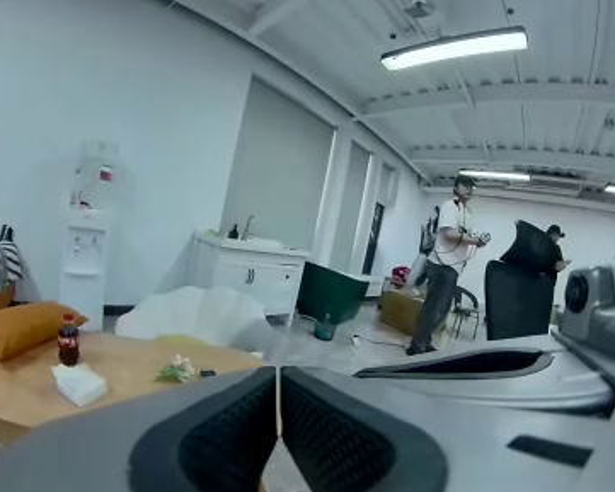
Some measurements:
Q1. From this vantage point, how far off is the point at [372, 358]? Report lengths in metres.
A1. Its depth is about 2.16 m.

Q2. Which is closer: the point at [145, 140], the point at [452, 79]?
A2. The point at [145, 140] is in front.

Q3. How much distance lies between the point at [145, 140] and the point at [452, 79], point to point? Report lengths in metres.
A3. About 2.98 m, straight-line.

